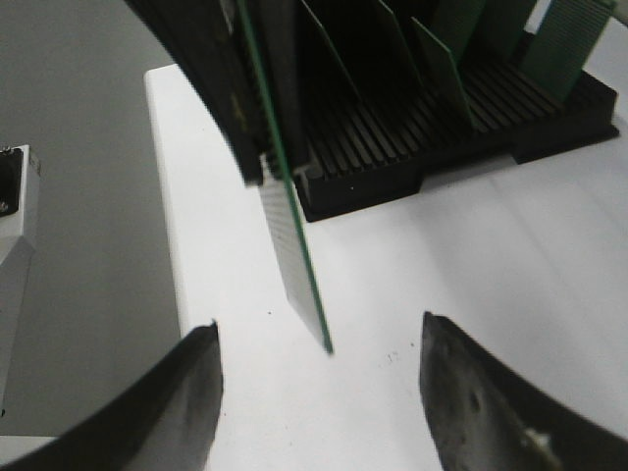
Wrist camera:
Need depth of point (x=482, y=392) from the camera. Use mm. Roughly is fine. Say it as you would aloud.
eighty-one millimetres
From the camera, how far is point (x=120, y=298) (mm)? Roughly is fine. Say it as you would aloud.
nine hundred seventy-one millimetres
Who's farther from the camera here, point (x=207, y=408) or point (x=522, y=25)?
point (x=522, y=25)
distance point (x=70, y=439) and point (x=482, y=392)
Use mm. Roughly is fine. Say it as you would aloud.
sixty-four millimetres
